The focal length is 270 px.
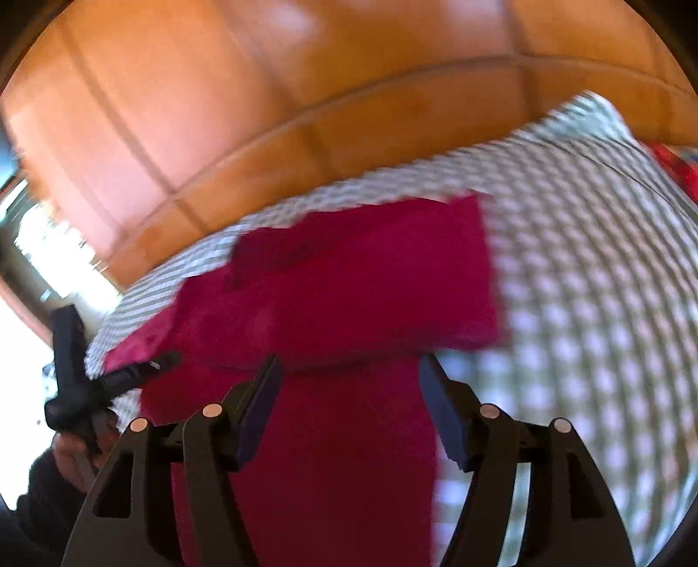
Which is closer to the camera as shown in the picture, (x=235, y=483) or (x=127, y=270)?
(x=235, y=483)

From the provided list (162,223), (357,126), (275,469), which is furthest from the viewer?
(162,223)

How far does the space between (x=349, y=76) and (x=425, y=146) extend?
0.542 ft

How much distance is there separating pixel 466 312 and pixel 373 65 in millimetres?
361

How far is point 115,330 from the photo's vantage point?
652mm

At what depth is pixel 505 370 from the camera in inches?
6.80

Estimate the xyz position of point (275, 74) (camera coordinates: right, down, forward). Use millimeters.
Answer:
(-114, -348, 312)

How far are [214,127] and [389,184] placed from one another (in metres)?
0.351

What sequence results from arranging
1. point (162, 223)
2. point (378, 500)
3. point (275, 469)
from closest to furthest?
point (378, 500)
point (275, 469)
point (162, 223)

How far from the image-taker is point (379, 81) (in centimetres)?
30.6

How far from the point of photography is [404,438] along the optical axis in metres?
0.168

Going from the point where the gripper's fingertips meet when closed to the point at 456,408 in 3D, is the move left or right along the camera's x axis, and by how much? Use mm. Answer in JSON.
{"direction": "right", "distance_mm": 33}

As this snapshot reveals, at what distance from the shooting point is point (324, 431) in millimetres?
194

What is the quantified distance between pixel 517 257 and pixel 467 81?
0.910ft

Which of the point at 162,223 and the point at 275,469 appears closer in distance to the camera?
the point at 275,469

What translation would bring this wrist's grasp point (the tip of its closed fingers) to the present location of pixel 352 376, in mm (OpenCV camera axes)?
(2, 29, 84)

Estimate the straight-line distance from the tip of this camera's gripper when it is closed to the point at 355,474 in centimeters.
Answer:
9.8

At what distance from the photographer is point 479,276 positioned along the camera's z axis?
0.218 meters

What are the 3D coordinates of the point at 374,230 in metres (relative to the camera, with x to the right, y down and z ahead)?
(0.030, -0.075, 0.305)

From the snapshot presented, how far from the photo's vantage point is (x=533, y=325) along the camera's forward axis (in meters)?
0.182

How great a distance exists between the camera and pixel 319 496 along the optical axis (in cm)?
16.1

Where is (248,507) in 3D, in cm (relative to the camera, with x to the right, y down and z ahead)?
(-8.7, 18.6, 17.1)

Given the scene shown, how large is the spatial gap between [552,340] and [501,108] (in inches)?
13.87

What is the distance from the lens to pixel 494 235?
10.00 inches

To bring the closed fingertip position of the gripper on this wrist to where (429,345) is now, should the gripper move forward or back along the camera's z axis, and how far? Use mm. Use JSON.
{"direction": "forward", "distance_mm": 70}

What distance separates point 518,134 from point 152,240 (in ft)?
3.195
